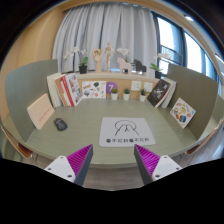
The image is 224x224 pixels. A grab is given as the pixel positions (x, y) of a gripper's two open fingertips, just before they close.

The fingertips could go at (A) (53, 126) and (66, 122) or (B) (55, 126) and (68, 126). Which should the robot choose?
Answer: A

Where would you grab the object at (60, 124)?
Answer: [[54, 129], [65, 121]]

